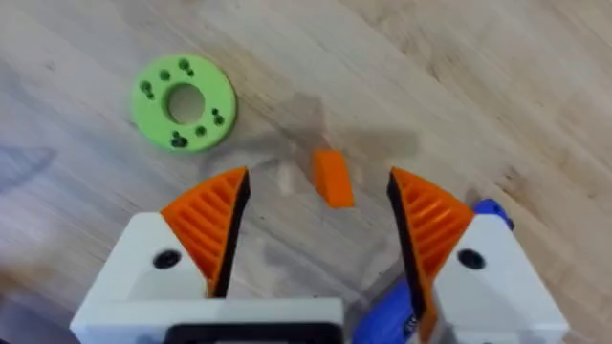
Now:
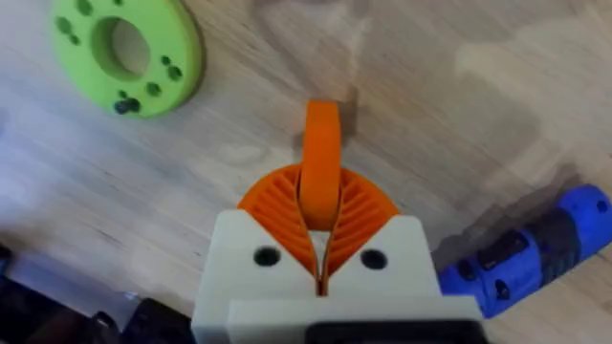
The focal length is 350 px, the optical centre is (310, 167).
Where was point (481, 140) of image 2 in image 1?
[418, 175]
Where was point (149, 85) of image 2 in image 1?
[198, 128]
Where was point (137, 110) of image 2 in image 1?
[184, 146]
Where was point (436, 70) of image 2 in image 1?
[387, 128]
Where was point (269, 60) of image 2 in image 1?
[281, 118]
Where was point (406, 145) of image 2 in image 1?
[372, 179]
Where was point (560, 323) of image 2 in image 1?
hidden
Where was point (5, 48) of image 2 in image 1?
[76, 101]
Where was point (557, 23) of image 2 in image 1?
[450, 103]
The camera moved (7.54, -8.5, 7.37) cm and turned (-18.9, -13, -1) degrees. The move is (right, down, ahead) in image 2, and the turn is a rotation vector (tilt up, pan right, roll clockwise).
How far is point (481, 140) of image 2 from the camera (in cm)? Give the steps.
Same point in image 1: (418, 175)
Lens distortion: small
With the camera's turn undone = (418, 175) rotated by (18.9, 13, 1) degrees = (523, 53)
Parallax in y = 53 - 140 = -87 px
Pixels from centre = 53 - 167 = -114 px
Depth = (focal length * move down - pixels from centre * move ahead) / parallax = (350 * (-8.5) - (-114) * 7.37) / (-87) = (-2975 - (-840.18)) / (-87) = -2134.82 / (-87) = 24.5 cm
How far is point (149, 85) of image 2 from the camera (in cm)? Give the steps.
Same point in image 1: (198, 128)
Lens distortion: small
With the camera's turn undone = (198, 128) rotated by (18.9, 13, 1) degrees = (277, 5)
Parallax in x = 277 - 149 = 128 px
Pixels from centre = 277 - 310 = -33 px
Depth = (focal length * move right - pixels from centre * move ahead) / parallax = (350 * 7.54 - (-33) * 7.37) / 128 = (2639 - (-243.21)) / 128 = 2882.21 / 128 = 22.5 cm
